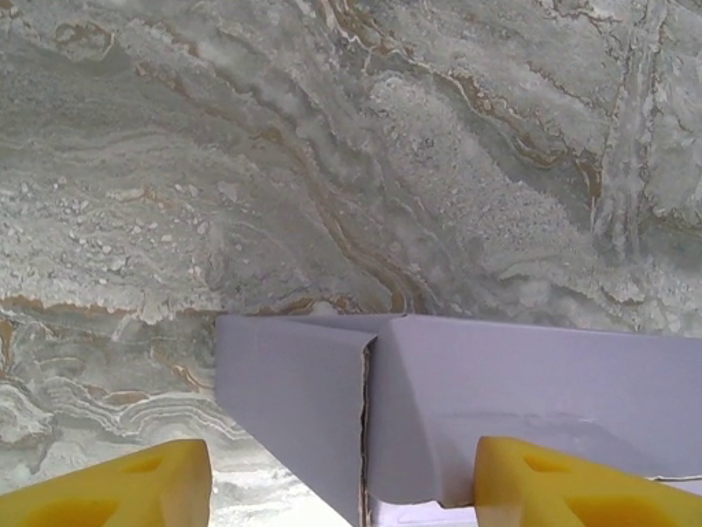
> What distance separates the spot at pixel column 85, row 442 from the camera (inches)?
8.3 inches from the camera.
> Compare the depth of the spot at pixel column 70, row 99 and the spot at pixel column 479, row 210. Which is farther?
The spot at pixel column 479, row 210 lies farther out.
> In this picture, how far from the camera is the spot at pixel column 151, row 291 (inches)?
About 8.9 inches.
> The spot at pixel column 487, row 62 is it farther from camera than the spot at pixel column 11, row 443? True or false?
true
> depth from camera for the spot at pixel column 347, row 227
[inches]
Depth: 10.5 inches.
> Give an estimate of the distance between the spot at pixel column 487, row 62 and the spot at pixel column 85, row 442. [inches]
11.0 inches or so.
